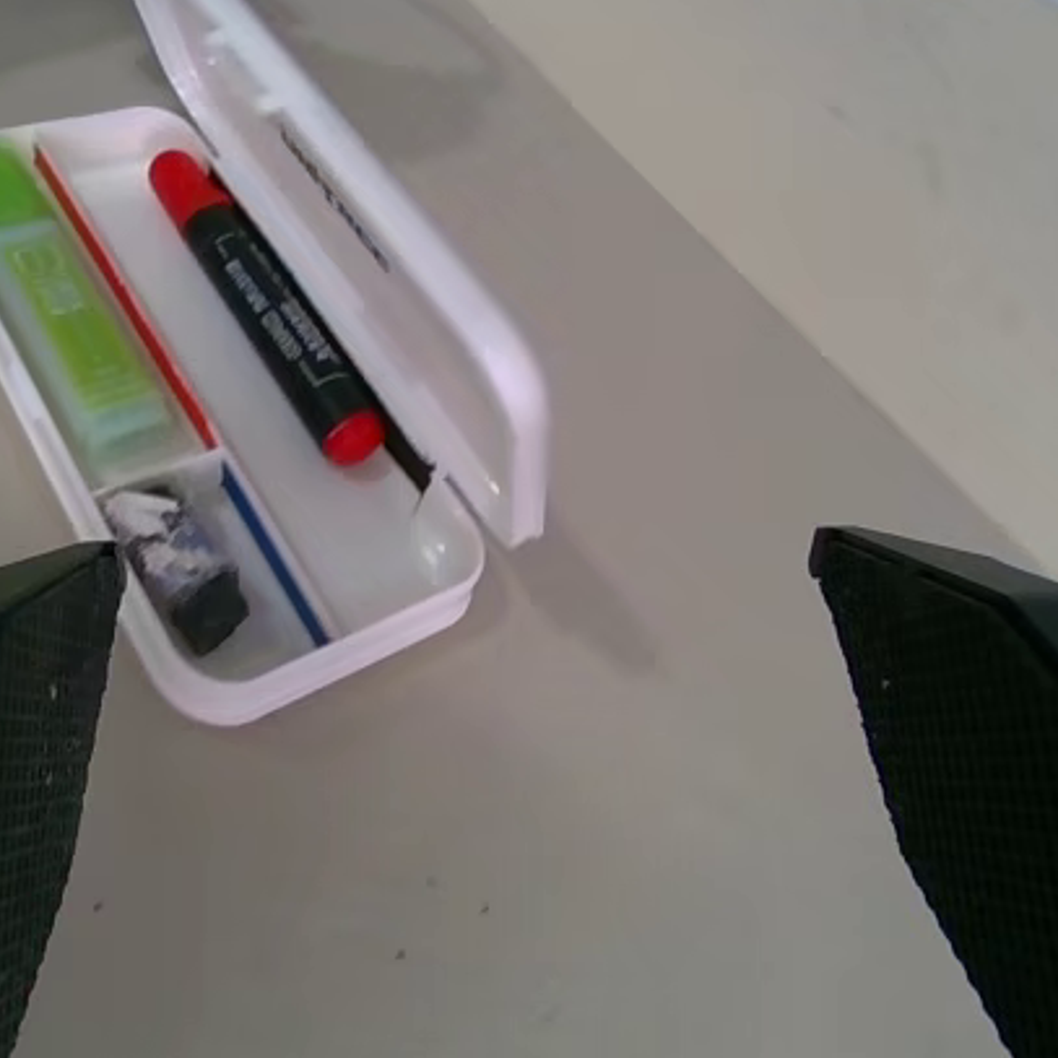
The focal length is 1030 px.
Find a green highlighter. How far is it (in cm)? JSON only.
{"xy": [102, 391], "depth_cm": 24.7}
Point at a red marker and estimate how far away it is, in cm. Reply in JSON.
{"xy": [328, 391], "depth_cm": 25.6}
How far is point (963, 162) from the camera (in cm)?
42.8
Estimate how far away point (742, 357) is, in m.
0.323
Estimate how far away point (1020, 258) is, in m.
0.396
